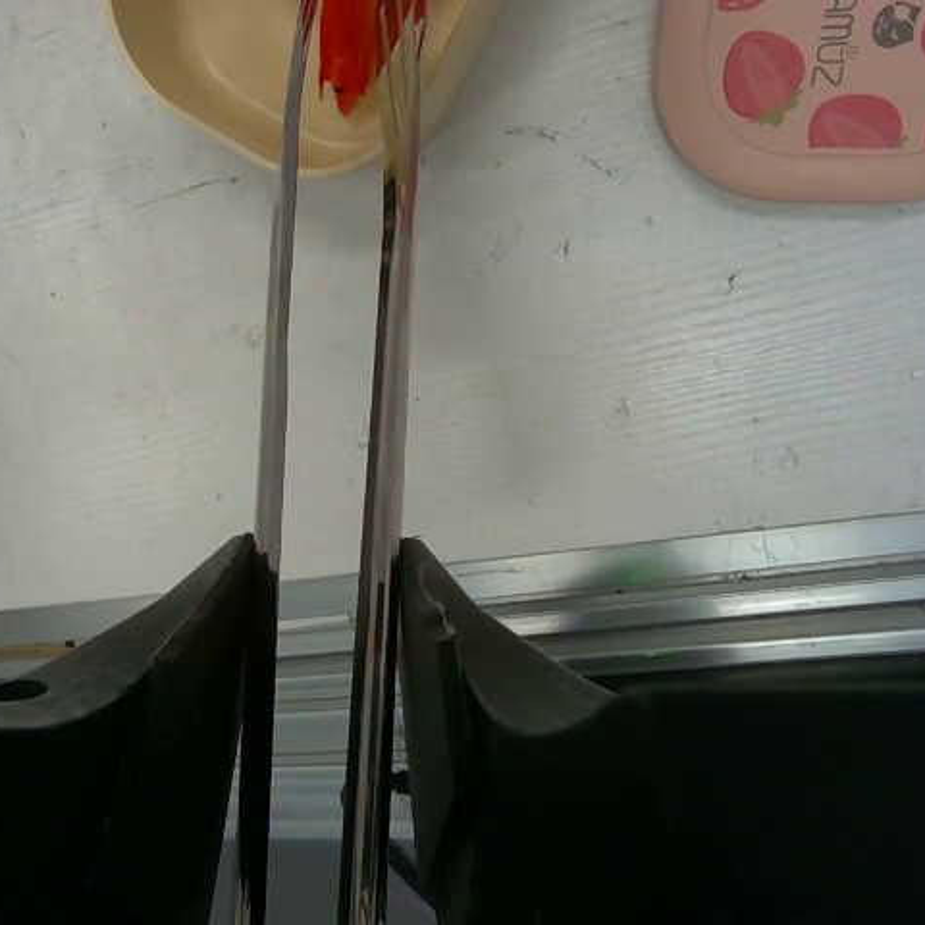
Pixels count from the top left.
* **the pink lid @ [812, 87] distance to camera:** 20.2 centimeters
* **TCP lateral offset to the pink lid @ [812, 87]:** Right 12.8 centimeters
